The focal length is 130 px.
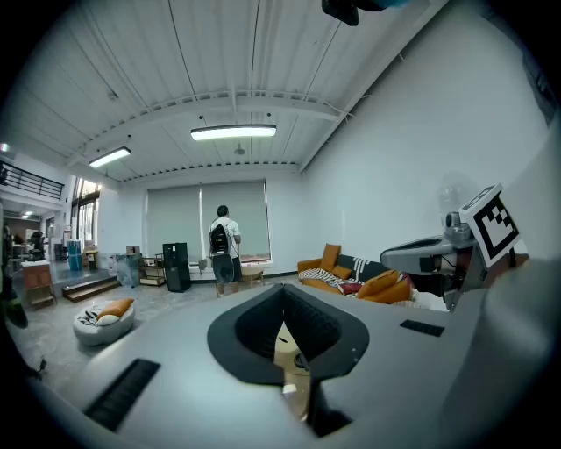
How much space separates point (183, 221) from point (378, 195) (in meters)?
4.084

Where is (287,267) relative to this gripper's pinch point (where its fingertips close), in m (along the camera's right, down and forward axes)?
(0.177, 1.116, 3.182)

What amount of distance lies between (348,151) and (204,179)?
3.331m

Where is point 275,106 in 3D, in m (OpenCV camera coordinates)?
(-0.065, -1.481, 1.394)

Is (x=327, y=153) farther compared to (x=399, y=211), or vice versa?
(x=327, y=153)

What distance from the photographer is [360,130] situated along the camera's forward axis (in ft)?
4.795

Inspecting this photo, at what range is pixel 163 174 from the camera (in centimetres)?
271.9

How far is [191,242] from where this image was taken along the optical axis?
9.960 ft

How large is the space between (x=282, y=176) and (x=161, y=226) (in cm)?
359.6

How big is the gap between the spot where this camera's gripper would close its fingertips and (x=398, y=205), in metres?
1.614

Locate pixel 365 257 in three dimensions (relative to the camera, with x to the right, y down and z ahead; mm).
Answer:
(1166, 498, 1625)

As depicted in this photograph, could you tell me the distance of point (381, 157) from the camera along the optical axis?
49.02 inches

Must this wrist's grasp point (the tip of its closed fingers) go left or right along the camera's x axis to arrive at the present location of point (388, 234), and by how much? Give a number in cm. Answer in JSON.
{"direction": "right", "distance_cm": 121.9}

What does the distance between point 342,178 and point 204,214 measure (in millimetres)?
3250

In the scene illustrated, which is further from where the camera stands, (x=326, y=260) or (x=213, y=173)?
(x=213, y=173)

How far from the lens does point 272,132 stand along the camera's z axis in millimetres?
1677

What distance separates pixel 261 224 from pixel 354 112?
303.7 centimetres

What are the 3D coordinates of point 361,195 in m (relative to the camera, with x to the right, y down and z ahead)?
(1.120, -0.365, 1.658)

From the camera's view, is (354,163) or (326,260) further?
(326,260)

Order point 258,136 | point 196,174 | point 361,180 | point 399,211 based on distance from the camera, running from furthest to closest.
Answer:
point 196,174, point 258,136, point 361,180, point 399,211

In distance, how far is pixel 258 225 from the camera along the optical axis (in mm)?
3419

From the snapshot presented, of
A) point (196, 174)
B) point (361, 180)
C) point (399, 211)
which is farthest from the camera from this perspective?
point (196, 174)

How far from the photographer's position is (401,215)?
1.103 metres

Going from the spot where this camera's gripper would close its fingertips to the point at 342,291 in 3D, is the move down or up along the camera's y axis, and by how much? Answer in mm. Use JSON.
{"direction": "down", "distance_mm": 716}

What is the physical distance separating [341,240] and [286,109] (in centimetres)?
218.5

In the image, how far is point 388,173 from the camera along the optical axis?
119.4 centimetres

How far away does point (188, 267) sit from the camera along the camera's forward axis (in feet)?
9.309
